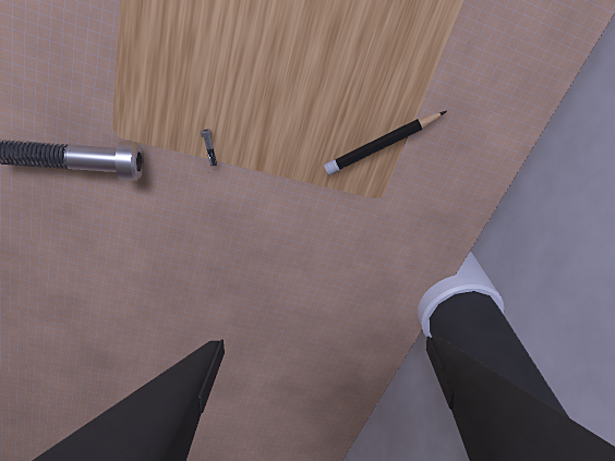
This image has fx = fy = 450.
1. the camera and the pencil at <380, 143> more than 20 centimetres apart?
yes
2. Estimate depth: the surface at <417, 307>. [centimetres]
roughly 48.8 centimetres
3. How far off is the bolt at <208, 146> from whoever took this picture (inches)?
roughly 14.7 inches
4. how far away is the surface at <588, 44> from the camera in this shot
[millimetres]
roughly 353 millimetres
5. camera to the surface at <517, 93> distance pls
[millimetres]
roughly 370 millimetres
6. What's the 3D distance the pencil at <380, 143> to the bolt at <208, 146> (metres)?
roughly 0.142 metres
